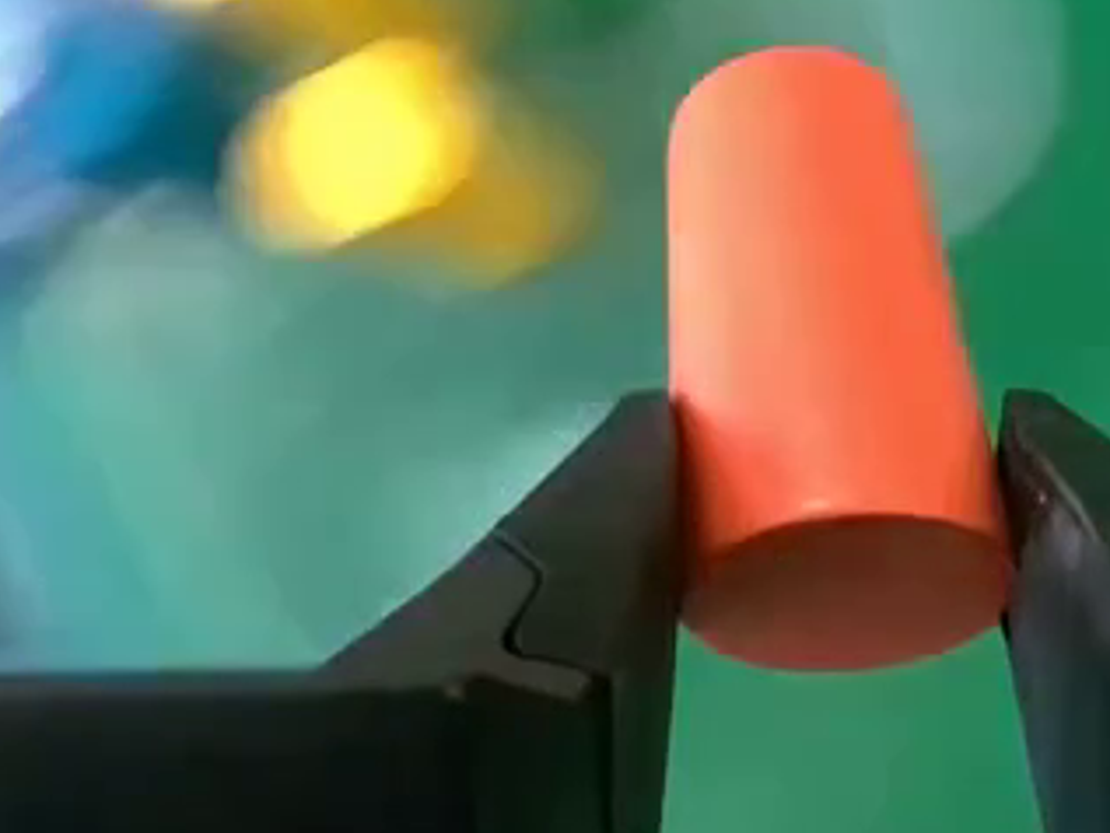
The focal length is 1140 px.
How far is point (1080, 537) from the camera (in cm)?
7.9
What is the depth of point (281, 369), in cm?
25.1
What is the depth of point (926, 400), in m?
0.095
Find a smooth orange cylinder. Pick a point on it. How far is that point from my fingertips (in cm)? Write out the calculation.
Where the fingertips would meet: pixel (830, 456), depth: about 11.0 cm
Smooth orange cylinder: pixel (817, 362), depth: about 9.5 cm
Forward = object depth - fingertip depth = 9.5 - 11.0 = -1.5 cm
Right of the fingertips: about -0.2 cm
Down from the fingertips: about -1.0 cm
Straight-line distance = sqrt(forward^2 + right^2 + down^2) = sqrt((-1.5)^2 + (-0.2)^2 + (-1.0)^2) = 1.8 cm
